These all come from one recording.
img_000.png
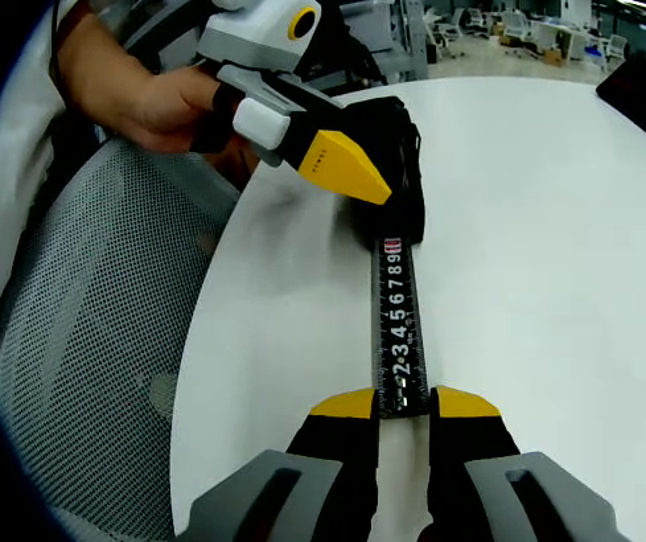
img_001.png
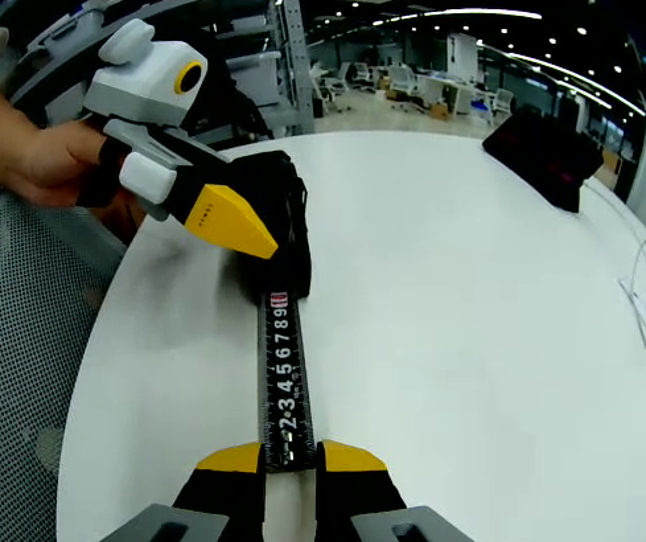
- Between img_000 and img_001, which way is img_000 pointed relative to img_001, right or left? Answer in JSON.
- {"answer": "left"}
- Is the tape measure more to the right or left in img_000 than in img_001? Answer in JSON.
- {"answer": "right"}
